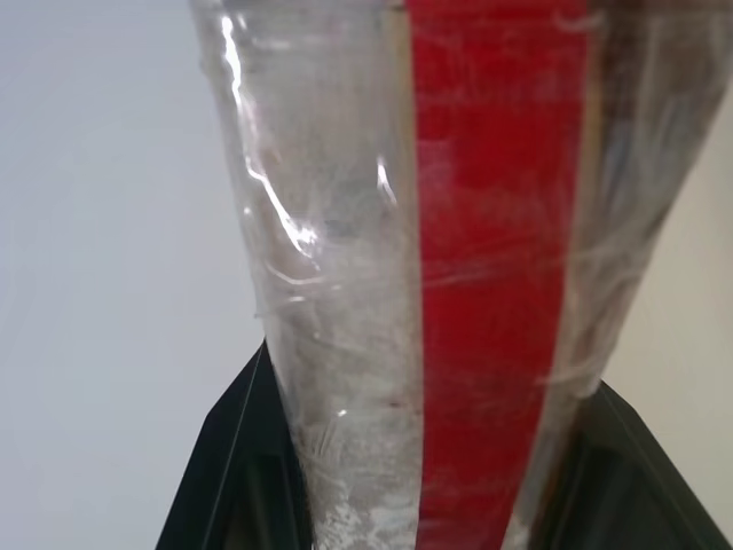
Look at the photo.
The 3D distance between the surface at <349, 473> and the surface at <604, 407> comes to 0.041 metres.
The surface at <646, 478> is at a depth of 0.065 metres.
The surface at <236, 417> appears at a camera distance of 0.069 metres.
